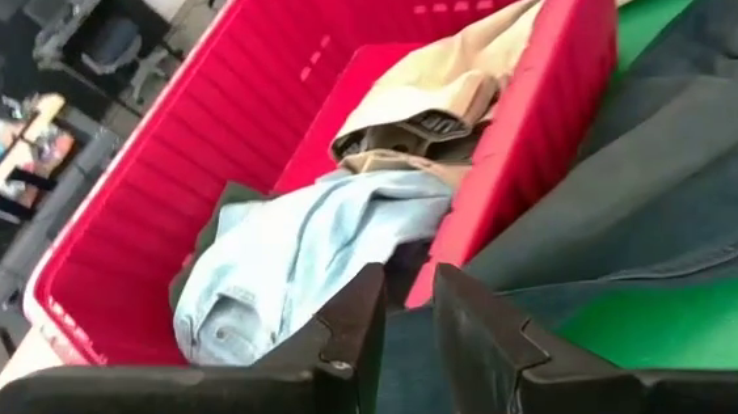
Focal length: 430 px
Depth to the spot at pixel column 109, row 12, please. The depth is 2.672 m.
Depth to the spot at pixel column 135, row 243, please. The depth is 0.470 m.
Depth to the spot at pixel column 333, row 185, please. The depth is 0.356 m.
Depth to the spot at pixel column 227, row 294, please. The depth is 0.390 m.
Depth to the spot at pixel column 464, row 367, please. The depth is 0.087 m.
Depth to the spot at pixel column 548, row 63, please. The depth is 0.253 m.
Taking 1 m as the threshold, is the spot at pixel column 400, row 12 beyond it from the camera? No.
